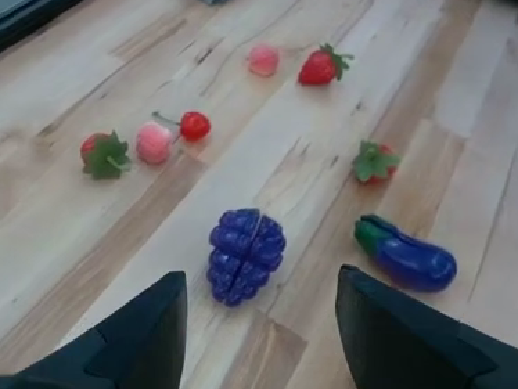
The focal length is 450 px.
Query: In a horizontally flipped copy of this photo, which side of the red strawberry at (x=326, y=65) would the roundish purple fruit at (x=248, y=241) be on: right or left? Answer in JSON.
Result: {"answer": "right"}
Query: If a horizontal line sweeps up the photo from its bottom edge, which would it touch first, the red strawberry at (x=326, y=65) or the eggplant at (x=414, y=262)? Answer in JSON.
Result: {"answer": "the eggplant"}
Query: If x increases rightward in the image, is the image x of the eggplant minus the image x of the roundish purple fruit at (x=248, y=241) positive or negative? Answer in JSON.
Result: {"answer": "positive"}
Query: If this photo is mirrored horizontally, which side of the eggplant will the red strawberry at (x=326, y=65) be on, left or right? Answer in JSON.
Result: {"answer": "right"}
Query: Considering only the roundish purple fruit at (x=248, y=241) and the red strawberry at (x=326, y=65), is the red strawberry at (x=326, y=65) in the background or the foreground? Answer in JSON.
Result: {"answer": "the background"}
